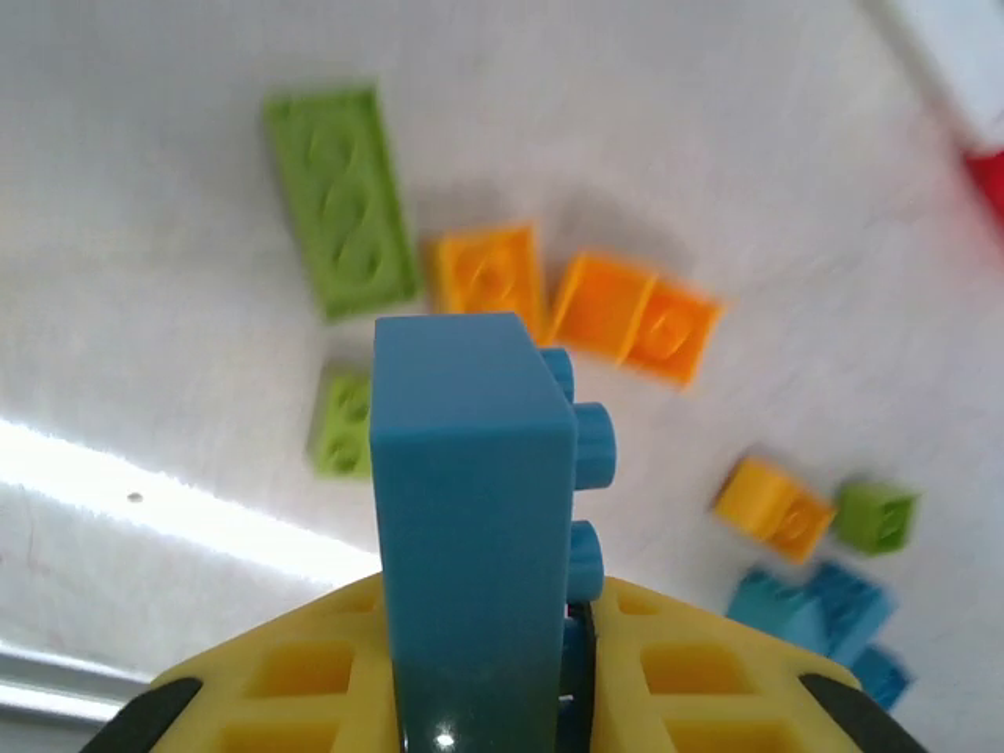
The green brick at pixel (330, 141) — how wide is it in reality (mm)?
approx. 31 mm
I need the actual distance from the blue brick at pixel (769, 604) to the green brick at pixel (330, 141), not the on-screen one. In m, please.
approx. 0.273 m
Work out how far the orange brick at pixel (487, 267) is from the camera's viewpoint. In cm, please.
approx. 19.0 cm
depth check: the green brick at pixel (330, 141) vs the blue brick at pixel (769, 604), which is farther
the blue brick
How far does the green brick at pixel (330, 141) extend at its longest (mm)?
approx. 62 mm
